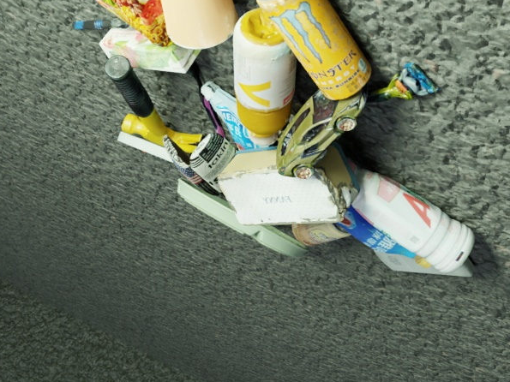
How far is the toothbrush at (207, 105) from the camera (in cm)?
106.7
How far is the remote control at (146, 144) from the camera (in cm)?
123.6
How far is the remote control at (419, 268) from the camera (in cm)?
113.0
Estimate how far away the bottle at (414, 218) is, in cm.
99.9
